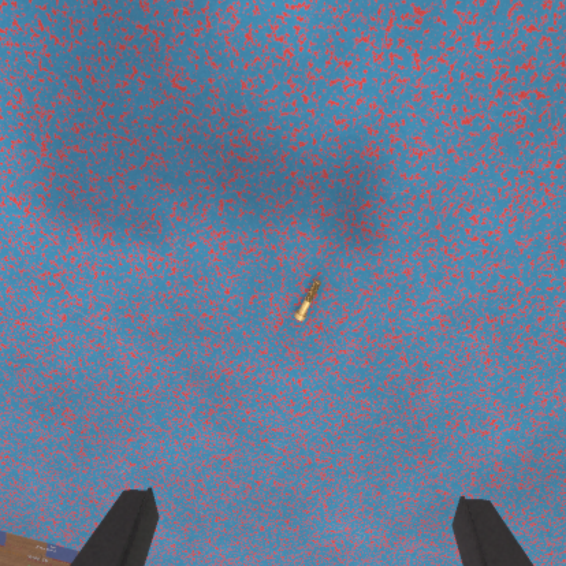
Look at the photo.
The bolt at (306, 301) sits 11.8 centimeters from the gripper's fingertips.
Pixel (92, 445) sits 21.8 centimeters from the gripper's fingertips.
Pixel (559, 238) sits 17.3 centimeters from the gripper's fingertips.
